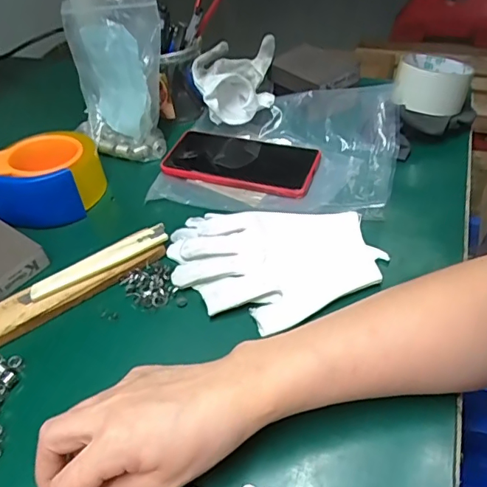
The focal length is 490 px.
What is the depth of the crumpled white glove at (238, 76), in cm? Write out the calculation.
Edges: (226, 41), (226, 124)
True span: about 10.2 cm
Span in pixels = 124 - 41 = 83 px
Depth = focal length * true span / span in pixels = 490 * 10.2 / 83 = 60.2 cm
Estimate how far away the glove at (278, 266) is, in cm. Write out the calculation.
Edges: (168, 257), (390, 258)
True span: about 19.1 cm
Span in pixels = sqrt((390 - 168)^2 + (258 - 257)^2) = 222 px
Depth = focal length * true span / span in pixels = 490 * 19.1 / 222 = 42.2 cm
